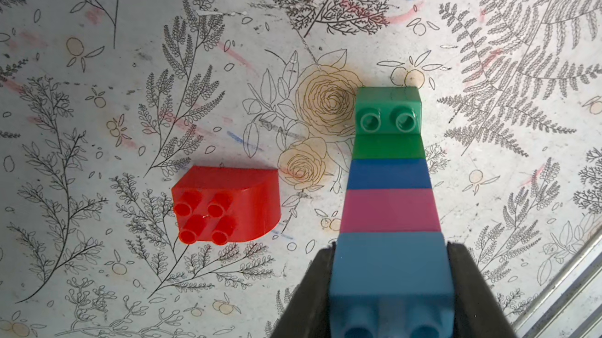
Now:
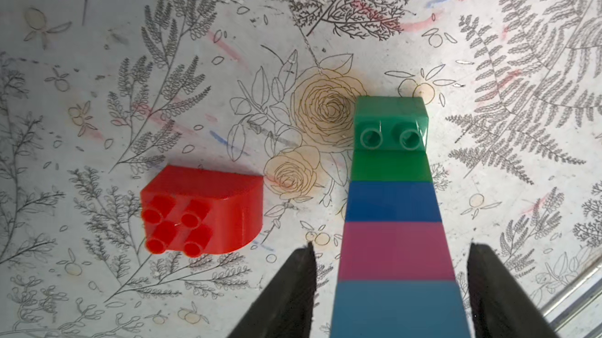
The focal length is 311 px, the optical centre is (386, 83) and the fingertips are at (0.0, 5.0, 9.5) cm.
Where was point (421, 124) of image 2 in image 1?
[414, 108]
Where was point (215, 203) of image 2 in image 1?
[236, 194]
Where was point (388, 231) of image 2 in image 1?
[385, 198]
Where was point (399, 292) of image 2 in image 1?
[394, 247]
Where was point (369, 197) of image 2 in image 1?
[369, 173]
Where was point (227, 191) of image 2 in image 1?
[246, 183]
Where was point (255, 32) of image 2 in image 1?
[259, 39]
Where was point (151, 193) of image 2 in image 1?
[180, 188]
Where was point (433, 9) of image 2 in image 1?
[414, 1]
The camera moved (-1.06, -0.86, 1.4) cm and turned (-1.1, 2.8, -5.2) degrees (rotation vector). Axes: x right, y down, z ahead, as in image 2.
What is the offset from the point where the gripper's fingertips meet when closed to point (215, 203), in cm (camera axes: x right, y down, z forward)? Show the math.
In image 1: (236, 194)
Lens distortion: small
Corrected for the turn = (236, 194) rotated by (1.1, -2.8, 5.2) degrees = (208, 175)
Parallax in y = 175 − 203 = -28 px
Pixels from centre = 175 − 83 = 92 px
Depth = (focal length × move down − pixels from centre × move ahead) / parallax = (311 × (-0.86) − 92 × 1.4) / (-28) = (-267.46 − 128.8) / (-28) = -396.26 / (-28) = 14.2 cm
Right of the camera ≈ -7.9 cm
Down from the camera ≈ 5.1 cm
From the fingertips = (right, down, depth) − fingertips = (-7.9, 5.1, 14.2) − (0.0, 5.0, 9.5) = (-7.9, 0.1, 4.7) cm
Is that point where the fingertips would close? no
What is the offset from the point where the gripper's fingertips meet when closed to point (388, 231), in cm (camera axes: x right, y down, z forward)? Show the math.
In image 1: (385, 198)
Lens distortion: small
Corrected for the turn = (385, 198) rotated by (1.1, -2.8, 5.2) degrees = (360, 190)
Parallax in y = 190 − 231 = -41 px
Pixels from centre = 190 − 83 = 107 px
Depth = (focal length × move down − pixels from centre × move ahead) / parallax = (311 × (-0.86) − 107 × 1.4) / (-41) = (-267.46 − 149.8) / (-41) = -417.26 / (-41) = 10.2 cm
Right of the camera ≈ 0.0 cm
Down from the camera ≈ 4.5 cm
From the fingertips = (right, down, depth) − fingertips = (0.0, 4.5, 10.2) − (0.0, 5.0, 9.5) = (0.0, -0.5, 0.7) cm
Is that point where the fingertips would close? maybe
